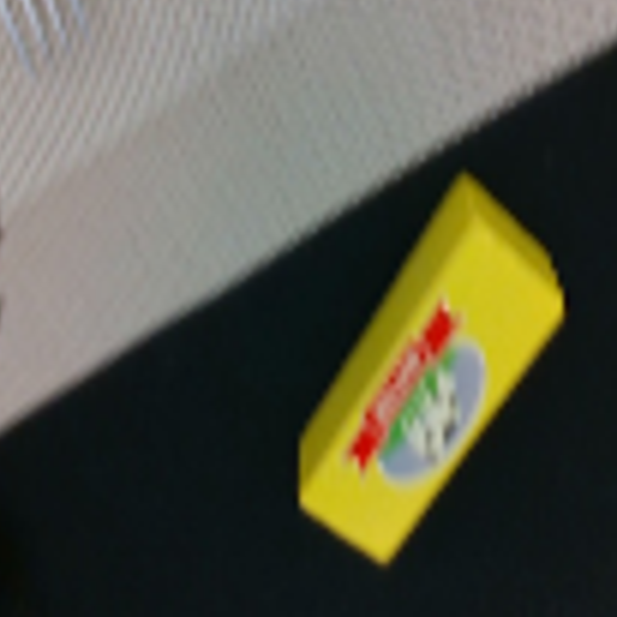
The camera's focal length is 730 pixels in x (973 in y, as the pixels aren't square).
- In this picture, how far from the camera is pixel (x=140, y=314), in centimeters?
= 22.7
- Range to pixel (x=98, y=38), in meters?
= 0.199
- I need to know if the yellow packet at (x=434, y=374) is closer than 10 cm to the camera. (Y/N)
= N.
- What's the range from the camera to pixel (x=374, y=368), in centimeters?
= 21.7
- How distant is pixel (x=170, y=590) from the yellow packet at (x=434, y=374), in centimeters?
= 12.4
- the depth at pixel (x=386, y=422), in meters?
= 0.220
